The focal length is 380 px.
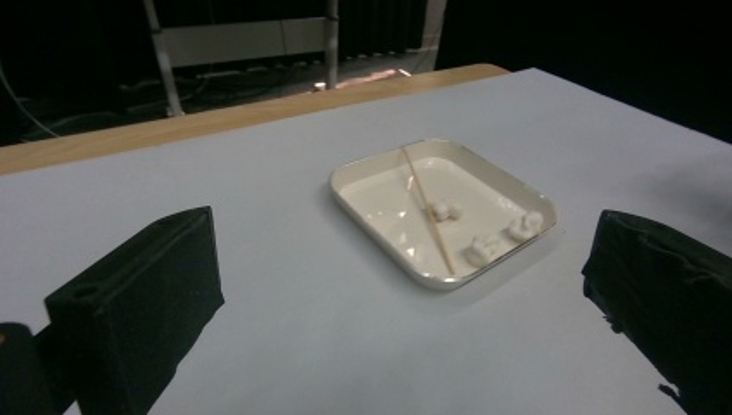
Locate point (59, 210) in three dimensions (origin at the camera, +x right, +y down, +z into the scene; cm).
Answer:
(-23.8, 0.2, 28.8)

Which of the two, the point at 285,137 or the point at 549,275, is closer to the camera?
the point at 549,275

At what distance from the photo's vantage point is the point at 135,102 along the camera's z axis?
1.619 metres

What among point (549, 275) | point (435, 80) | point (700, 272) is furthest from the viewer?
point (435, 80)

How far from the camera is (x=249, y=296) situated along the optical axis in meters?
0.240

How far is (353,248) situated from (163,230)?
8.28 inches

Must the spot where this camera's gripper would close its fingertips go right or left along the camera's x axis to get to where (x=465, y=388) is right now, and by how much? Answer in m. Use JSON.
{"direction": "right", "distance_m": 0.045}

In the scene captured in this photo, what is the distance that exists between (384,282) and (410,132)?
224mm

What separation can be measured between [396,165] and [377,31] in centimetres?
225.6

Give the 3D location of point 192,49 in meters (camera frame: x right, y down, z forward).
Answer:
(-0.720, -0.657, 1.544)

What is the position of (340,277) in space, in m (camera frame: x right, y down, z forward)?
(-0.017, 0.048, 0.258)

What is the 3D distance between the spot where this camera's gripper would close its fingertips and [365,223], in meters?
0.165

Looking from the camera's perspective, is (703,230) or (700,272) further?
(703,230)

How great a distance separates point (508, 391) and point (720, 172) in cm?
40.4

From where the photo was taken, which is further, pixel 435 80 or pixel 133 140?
pixel 435 80

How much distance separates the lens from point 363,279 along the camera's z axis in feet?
0.845

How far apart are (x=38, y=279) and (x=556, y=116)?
1.816ft

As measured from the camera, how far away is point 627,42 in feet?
2.616

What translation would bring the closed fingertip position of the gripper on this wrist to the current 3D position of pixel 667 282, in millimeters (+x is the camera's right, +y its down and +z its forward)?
(44, 6, -47)

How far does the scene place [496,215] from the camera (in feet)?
1.052

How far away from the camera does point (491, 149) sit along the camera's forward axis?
0.413 meters

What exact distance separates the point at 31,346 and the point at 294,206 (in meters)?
0.266

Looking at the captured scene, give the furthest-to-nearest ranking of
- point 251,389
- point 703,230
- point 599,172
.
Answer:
point 599,172 > point 703,230 > point 251,389

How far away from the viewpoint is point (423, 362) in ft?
0.702

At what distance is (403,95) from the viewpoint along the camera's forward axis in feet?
1.678

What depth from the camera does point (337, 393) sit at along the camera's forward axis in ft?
0.645

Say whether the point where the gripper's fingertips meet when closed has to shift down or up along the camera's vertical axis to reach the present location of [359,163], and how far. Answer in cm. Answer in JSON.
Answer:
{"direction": "up", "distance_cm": 4.8}
